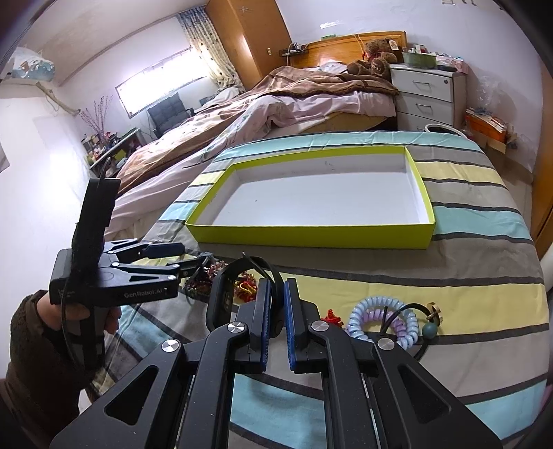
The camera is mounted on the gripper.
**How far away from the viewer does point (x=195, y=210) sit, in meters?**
0.275 m

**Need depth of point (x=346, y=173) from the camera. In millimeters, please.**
277 mm

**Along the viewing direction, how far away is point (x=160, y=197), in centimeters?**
64.7 cm

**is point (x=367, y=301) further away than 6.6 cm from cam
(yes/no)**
yes

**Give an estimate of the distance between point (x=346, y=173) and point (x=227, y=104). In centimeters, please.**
187.9 cm

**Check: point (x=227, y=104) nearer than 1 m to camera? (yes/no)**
no

